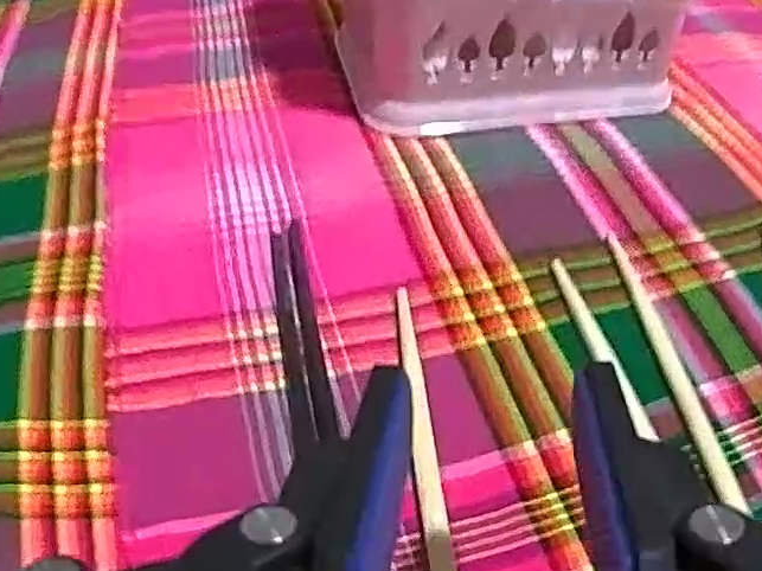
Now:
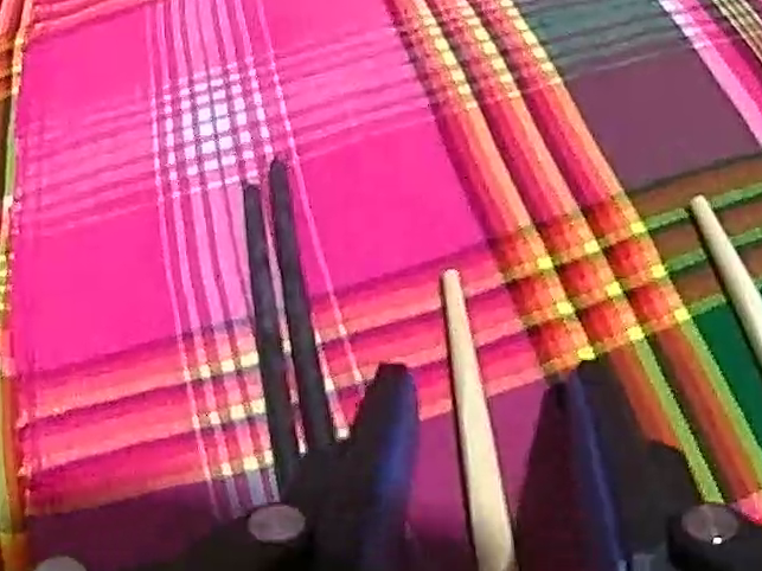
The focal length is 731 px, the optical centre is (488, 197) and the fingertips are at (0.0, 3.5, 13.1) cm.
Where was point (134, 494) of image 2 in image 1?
[190, 400]
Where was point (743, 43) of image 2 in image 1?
[598, 180]
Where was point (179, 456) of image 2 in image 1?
[224, 380]
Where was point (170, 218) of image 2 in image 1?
[220, 247]
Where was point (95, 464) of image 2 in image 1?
[163, 382]
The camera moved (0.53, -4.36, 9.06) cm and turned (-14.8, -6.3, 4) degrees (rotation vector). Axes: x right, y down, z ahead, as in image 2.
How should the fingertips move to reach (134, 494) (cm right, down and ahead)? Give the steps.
In image 1: (190, 400)
Lens distortion: large, but it has little effect on this depth
Without the rotation = (190, 400) rotated by (14.8, 6.3, -4) degrees = (297, 218)
Shift in y = 218 − 494 = -276 px
Pixels from centre = 218 − 197 = 21 px
Depth = (focal length × move down − pixels from centre × move ahead) ÷ shift = (731 × (-4.36) − 21 × 9.06) ÷ (-276) = (-3187.16 − 190.26) ÷ (-276) = -3377.42 ÷ (-276) = 12.2 cm
Right of the camera ≈ -6.9 cm
Down from the camera ≈ 5.8 cm
From the fingertips = (right, down, depth) − fingertips = (-6.9, 5.8, 12.2) − (0.0, 3.5, 13.1) = (-6.9, 2.3, -0.9) cm
Between the fingers? no
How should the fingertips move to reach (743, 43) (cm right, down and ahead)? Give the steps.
In image 1: (598, 180)
Lens distortion: too large to triangulate
Estimated depth ≈ 17.7 cm
Right of the camera ≈ 6.6 cm
Down from the camera ≈ -4.0 cm
From the fingertips = (right, down, depth) − fingertips = (6.6, -4.0, 17.7) − (0.0, 3.5, 13.1) = (6.6, -7.5, 4.6) cm
Between the fingers? no
